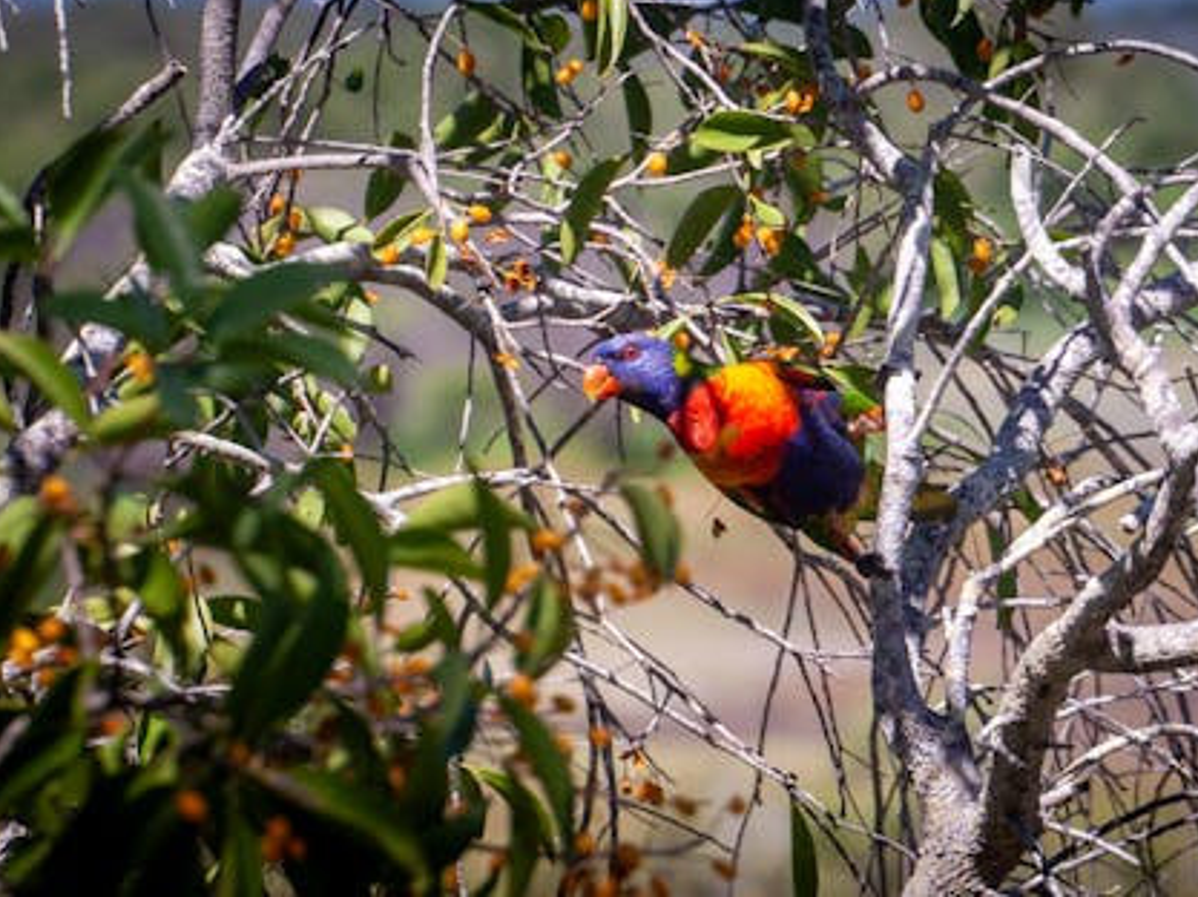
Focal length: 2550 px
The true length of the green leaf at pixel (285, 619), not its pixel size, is 80mm.
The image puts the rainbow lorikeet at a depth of 1436mm.
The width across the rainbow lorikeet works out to 78mm.
